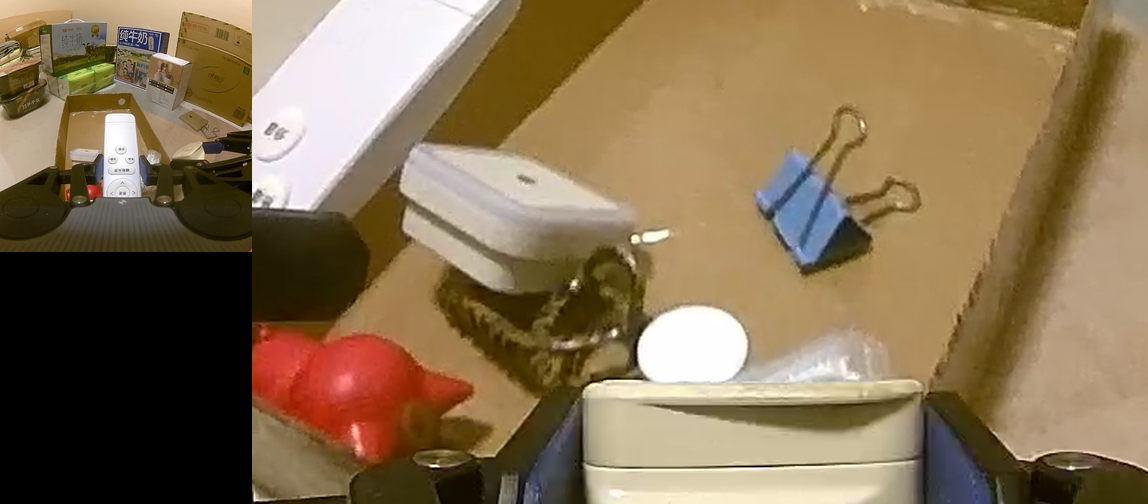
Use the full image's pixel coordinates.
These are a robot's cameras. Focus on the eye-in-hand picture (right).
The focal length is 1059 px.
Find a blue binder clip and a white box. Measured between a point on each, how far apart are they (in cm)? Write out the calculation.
Blue binder clip: at (814, 209), depth ≈ 35.4 cm
White box: at (511, 209), depth ≈ 30.6 cm
Offset across the image ≈ 9.2 cm
Depth offset = 35.4 - 30.6 = 4.8 cm
Total distance = √(offset across the image² + depth offset²) = √(9.2² + 4.8²) = 10.4 cm
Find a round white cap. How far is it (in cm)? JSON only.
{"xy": [694, 343], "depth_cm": 29.0}
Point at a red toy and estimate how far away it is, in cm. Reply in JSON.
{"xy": [348, 386], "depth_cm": 27.5}
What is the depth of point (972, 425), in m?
0.118
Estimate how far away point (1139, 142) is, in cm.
39.6
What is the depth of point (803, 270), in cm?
35.2
